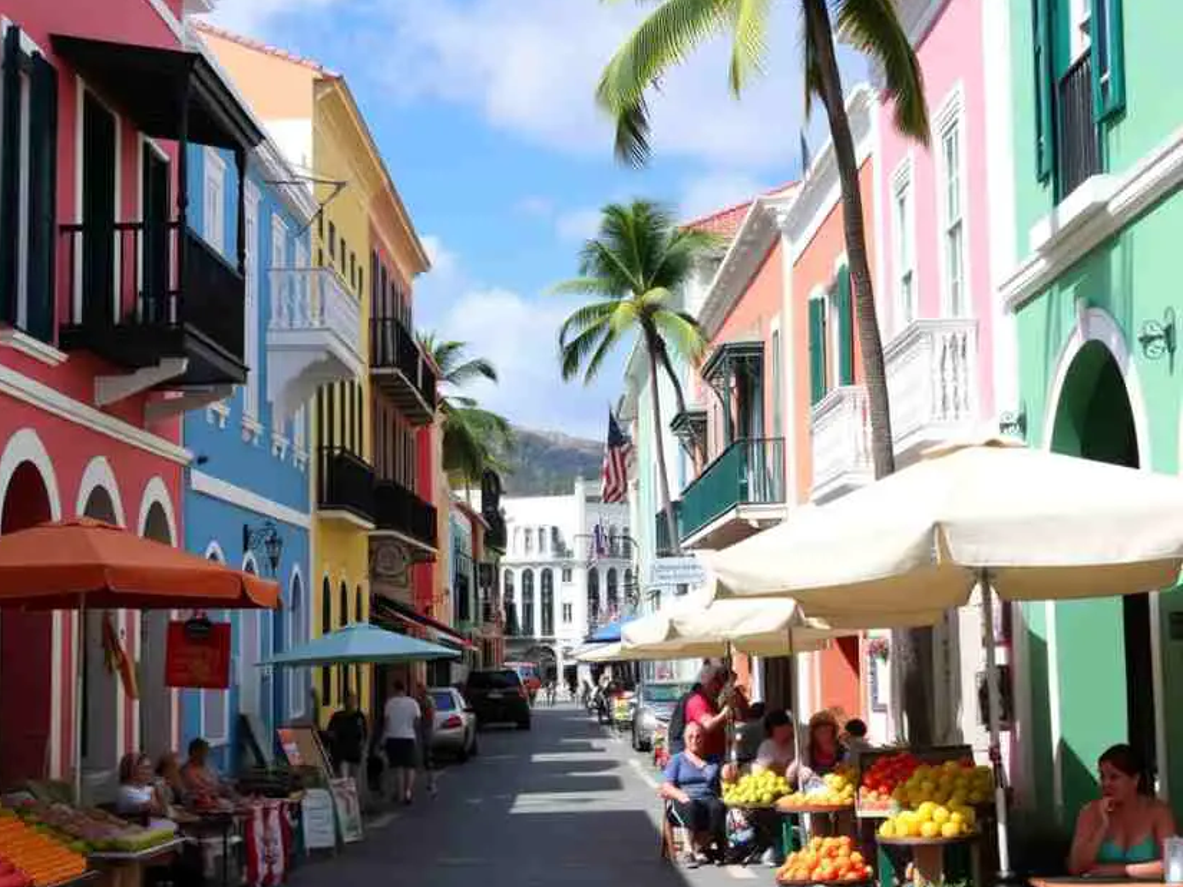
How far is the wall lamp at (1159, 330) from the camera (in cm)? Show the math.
Edge pixels: (1168, 307), (1168, 358)
Actual size ≈ 27.8 cm
Apparent size = 358 - 307 = 51 px
Focal length ≈ 1960 px
Depth = focal length * actual size / apparent size = 1960 * 27.8 / 51 = 1068.4 cm
